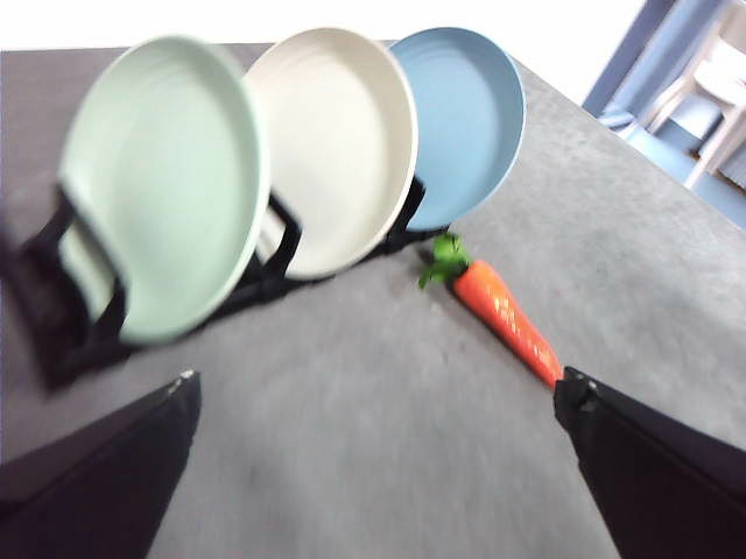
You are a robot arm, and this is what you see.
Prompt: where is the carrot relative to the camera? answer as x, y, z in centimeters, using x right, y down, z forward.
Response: 11.4, 3.5, 48.8

